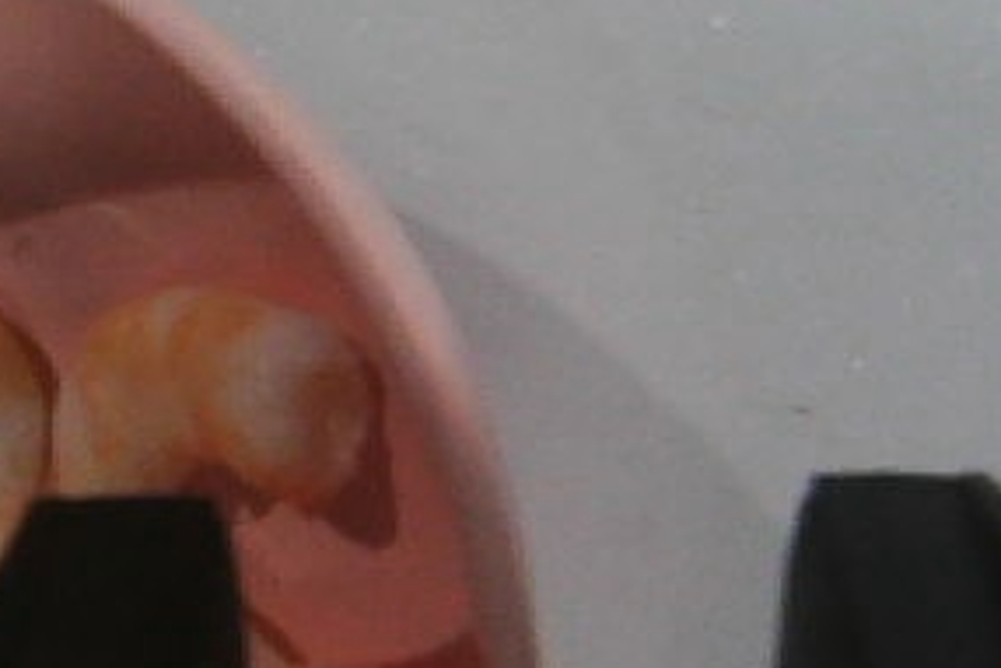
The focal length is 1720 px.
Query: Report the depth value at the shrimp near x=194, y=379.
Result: The shrimp near x=194, y=379 sits about 16 centimetres away.
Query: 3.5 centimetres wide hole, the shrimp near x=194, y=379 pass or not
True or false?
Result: True
